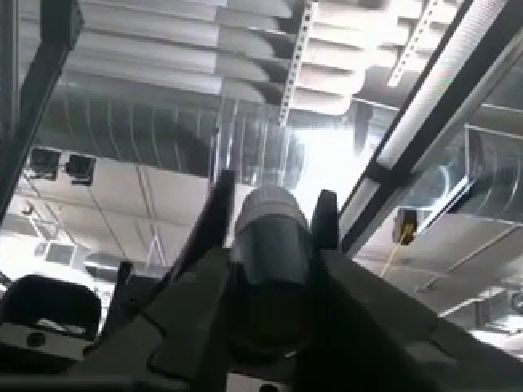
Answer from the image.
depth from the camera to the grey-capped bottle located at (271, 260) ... 10 centimeters.
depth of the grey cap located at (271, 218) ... 12 centimeters.
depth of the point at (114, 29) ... 247 centimeters.
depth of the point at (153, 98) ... 282 centimeters.
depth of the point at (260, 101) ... 276 centimeters.
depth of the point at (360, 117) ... 278 centimeters.
